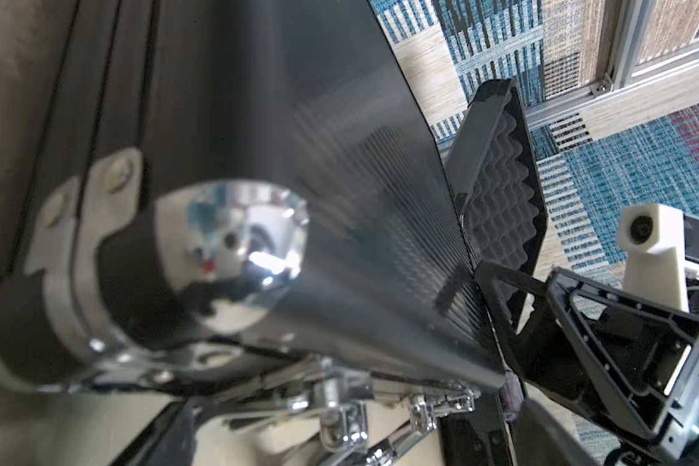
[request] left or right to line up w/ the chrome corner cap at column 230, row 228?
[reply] left
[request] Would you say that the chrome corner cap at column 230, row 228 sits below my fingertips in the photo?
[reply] no
